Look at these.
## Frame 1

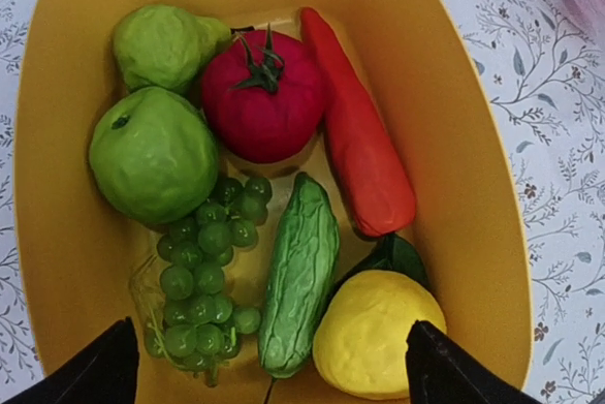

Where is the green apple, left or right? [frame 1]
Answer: left
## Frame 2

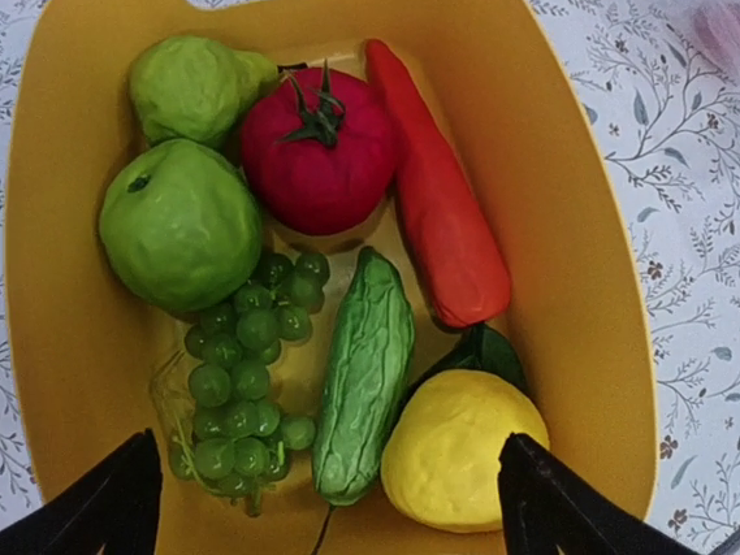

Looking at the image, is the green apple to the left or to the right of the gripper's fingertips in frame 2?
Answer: left
